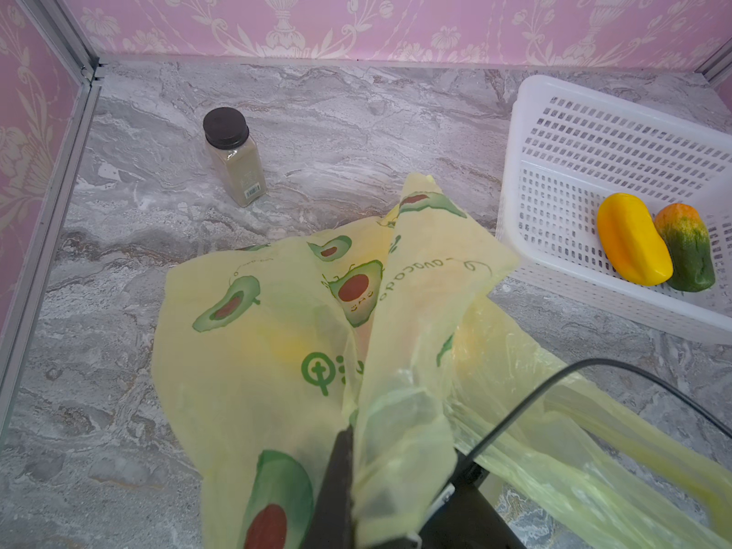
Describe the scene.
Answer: A gripper is at a pale yellow plastic bag printed with avocados, on a grey marble-patterned surface. A small jar stands behind the bag, and a white perforated basket holding produce is on the right. Pink floral-patterned walls enclose the area.
distance from camera to the surface at (617, 191)? Tell me briefly.
Answer: 48.2 cm or so.
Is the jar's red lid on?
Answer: The lid is on, but it's black, not red.
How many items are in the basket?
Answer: Two.
Looking at this photo, would you say the barcode sticker at pixel (254, 191) is nearer to the camera than the bottle at pixel (233, 161)?
Answer: no
